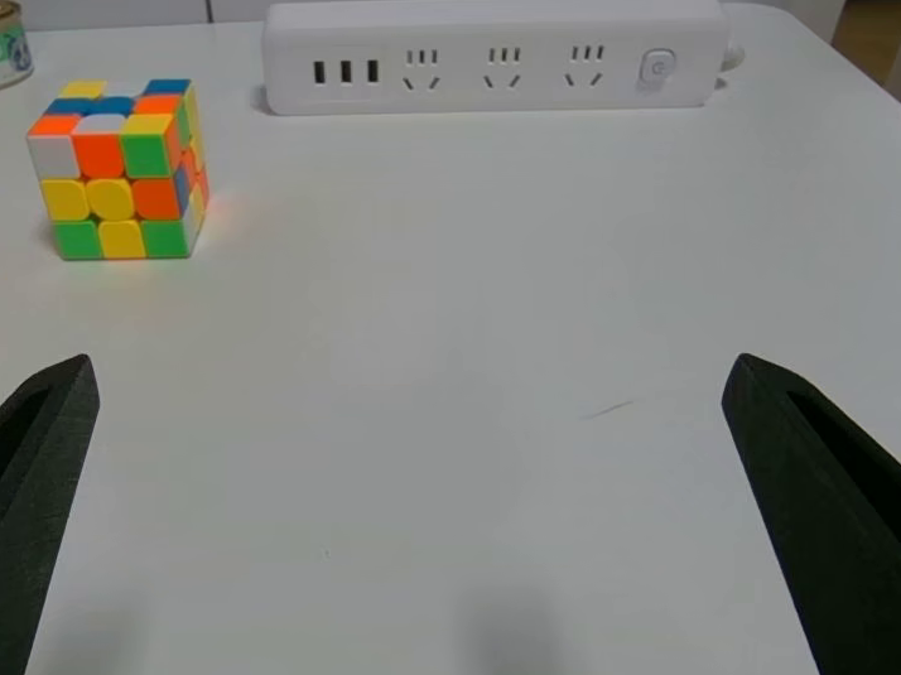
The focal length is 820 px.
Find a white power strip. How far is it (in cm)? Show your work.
Pixel: (491, 54)
Edges: (262, 61), (732, 48)
Apparent size = sqrt((732 - 262)^2 + (61 - 48)^2) = 470 px
Physical size: about 24.3 cm
Distance from the camera = focal length * physical size / apparent size = 820 * 24.3 / 470 = 42.4 cm
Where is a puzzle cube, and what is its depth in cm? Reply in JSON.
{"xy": [117, 165], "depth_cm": 32.0}
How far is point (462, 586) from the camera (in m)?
0.222
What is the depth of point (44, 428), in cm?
10.1
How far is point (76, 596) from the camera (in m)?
0.225
